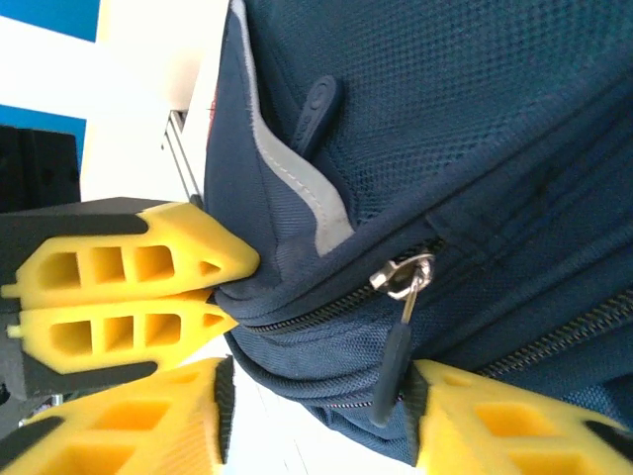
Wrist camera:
- straight-line distance the zipper slider at 401,274 to the spot at pixel 517,171: 3 centimeters
- the zipper slider at 401,274 distance from lens: 9 centimeters
- farther from camera (the spot at pixel 517,171 vs the spot at pixel 109,306): the spot at pixel 109,306
